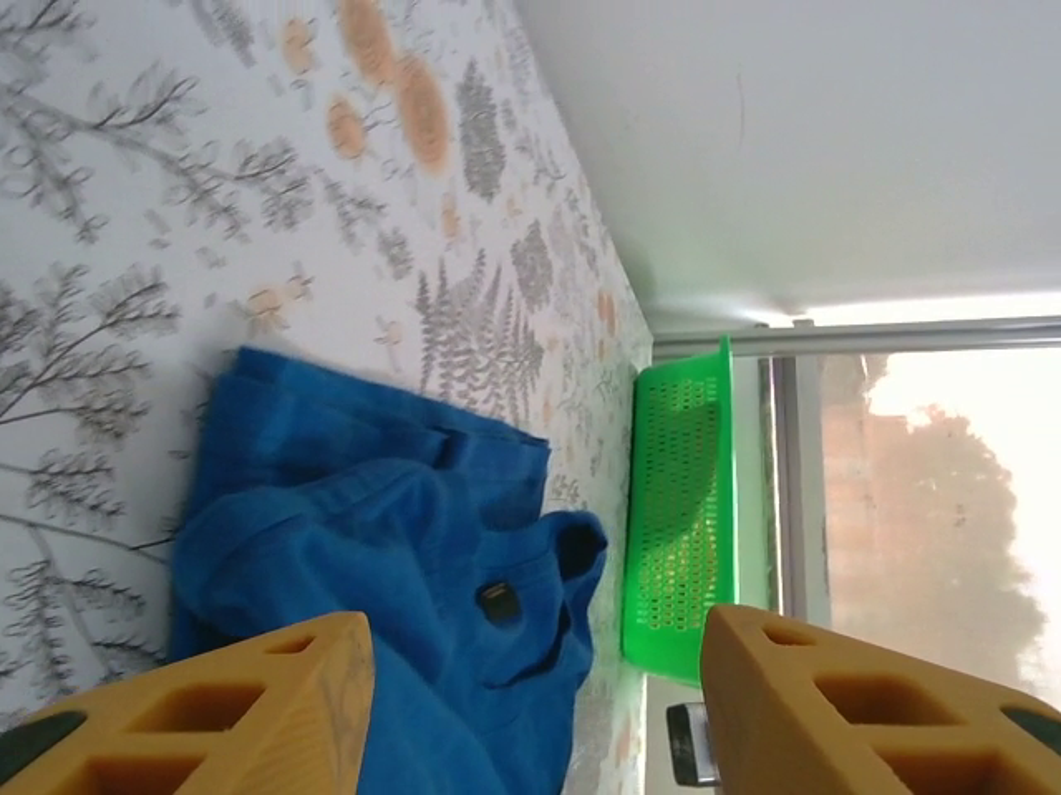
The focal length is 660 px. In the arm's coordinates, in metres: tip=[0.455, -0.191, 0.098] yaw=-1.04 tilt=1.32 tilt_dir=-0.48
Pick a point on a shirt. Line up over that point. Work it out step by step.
Shirt: pixel (367, 515)
Going straight down, the gripper lands at: (210, 616)
Gap right in the picture ≈ 0.049 m
Gap up in the picture ≈ 0.013 m
Picture right, in the arm's axes = (cos(yaw), sin(yaw)) = (cos(-1.04), sin(-1.04)) = (0.506, -0.862)
Picture up, in the arm's axes = (-sin(yaw), cos(yaw)) = (0.862, 0.506)
Move = gap right · picture right + gap up · picture up = 0.049 · (0.506, -0.862) + 0.013 · (0.862, 0.506) = (0.036, -0.036) m
New position = tip + move = (0.455, -0.191) + (0.036, -0.036) = (0.491, -0.227) m
Length of the move = √(0.036² + (-0.036)²) = 0.051 m
Already lined up (within 0.02 m)? 0.051 ≥ 0.02, so no
